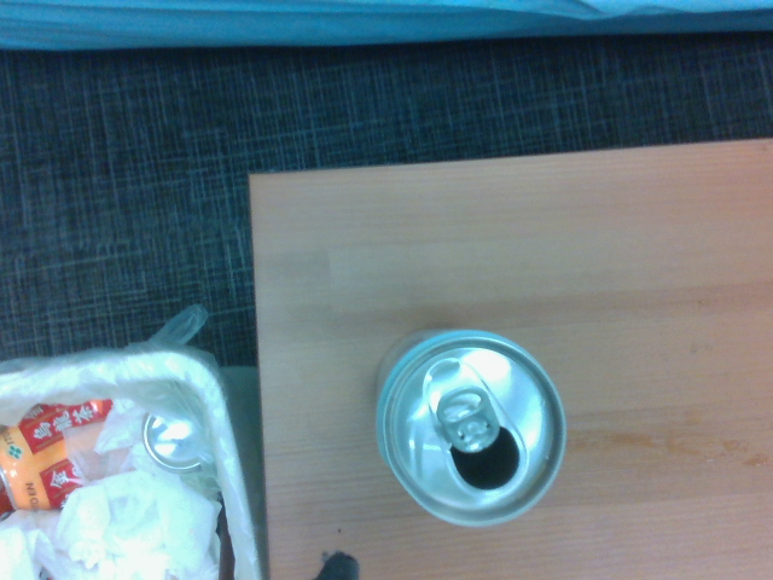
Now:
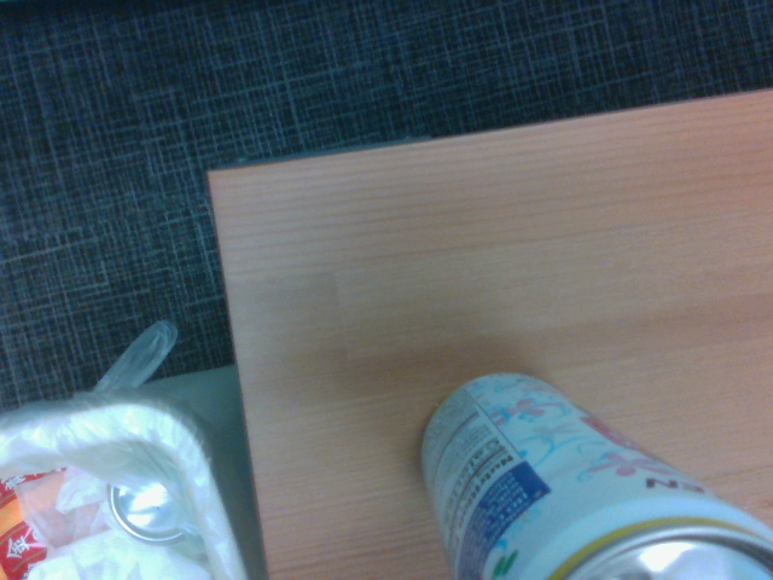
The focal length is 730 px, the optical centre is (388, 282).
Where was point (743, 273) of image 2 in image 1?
[609, 274]
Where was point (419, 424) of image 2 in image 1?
[378, 362]
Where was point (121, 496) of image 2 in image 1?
[154, 428]
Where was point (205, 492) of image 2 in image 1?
[221, 421]
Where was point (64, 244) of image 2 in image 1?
[113, 254]
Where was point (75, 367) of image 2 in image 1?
hidden
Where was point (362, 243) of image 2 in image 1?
[349, 233]
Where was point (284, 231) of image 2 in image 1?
[296, 220]
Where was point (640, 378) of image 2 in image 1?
[534, 342]
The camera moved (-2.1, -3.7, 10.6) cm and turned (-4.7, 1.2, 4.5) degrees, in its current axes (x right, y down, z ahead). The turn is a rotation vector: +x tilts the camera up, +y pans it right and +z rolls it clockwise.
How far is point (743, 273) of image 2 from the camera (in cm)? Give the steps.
Match in image 1: (609, 274)
Lens distortion: small
Corrected for the turn = (609, 274) rotated by (4.7, -1.2, -4.5) degrees = (590, 197)
Shift in x = 590 - 743 = -153 px
Pixels from centre = 590 - 388 = 202 px
Depth = (focal length · move right - pixels from centre · move ahead) / shift = (730 · (-2.1) - 202 · 10.6) / (-153) = (-1533 - 2141.2) / (-153) = -3674.2 / (-153) = 24.0 cm
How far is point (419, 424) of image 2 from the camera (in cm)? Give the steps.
Match in image 1: (378, 362)
Lens distortion: small
Corrected for the turn = (378, 362) rotated by (4.7, -1.2, -4.5) degrees = (367, 303)
Shift in y = 303 - 424 = -121 px
Pixels from centre = 303 - 282 = 21 px
Depth = (focal length · move down - pixels from centre · move ahead) / shift = (730 · (-3.7) - 21 · 10.6) / (-121) = (-2701 - 222.6) / (-121) = -2923.6 / (-121) = 24.2 cm
